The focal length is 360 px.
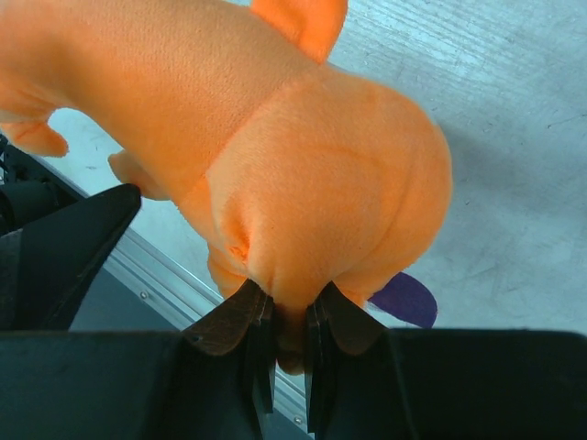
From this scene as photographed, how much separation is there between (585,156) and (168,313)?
440 mm

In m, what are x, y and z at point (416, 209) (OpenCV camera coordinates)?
(0.038, -0.003, 0.108)

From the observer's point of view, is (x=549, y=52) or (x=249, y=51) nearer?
(x=249, y=51)

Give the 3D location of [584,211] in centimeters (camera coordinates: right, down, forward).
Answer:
(19.1, -0.5, 23.3)

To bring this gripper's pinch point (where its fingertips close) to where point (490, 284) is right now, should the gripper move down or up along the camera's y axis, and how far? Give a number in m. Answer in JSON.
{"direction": "down", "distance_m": 0.031}

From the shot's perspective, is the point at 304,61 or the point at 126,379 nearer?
the point at 126,379

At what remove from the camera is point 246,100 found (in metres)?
0.111

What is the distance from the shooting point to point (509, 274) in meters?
0.264

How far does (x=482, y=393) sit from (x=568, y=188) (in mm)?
265

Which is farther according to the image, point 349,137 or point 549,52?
point 549,52

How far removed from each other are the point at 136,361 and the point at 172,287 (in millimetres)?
431

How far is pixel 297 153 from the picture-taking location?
0.104 metres

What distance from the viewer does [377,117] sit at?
0.352ft

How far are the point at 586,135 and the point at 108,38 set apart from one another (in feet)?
0.866

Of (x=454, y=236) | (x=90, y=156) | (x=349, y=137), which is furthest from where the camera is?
(x=90, y=156)

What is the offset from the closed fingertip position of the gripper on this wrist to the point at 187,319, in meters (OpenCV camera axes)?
(-0.124, 0.105, 0.292)

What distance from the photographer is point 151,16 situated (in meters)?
0.112

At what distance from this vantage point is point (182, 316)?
444 mm

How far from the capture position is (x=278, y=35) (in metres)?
0.118

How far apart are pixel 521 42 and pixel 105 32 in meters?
0.236

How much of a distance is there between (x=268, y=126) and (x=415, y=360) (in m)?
0.088

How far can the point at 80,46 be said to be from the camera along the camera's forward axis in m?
0.112

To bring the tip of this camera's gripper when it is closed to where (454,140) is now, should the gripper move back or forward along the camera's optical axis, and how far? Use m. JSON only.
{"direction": "forward", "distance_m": 0.106}

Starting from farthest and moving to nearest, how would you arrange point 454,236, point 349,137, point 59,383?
point 454,236 → point 349,137 → point 59,383

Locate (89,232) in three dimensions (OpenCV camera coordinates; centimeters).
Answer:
(-8.9, 0.6, 15.8)

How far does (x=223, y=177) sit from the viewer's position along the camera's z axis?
108 mm

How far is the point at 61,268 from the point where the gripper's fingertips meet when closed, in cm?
9.5
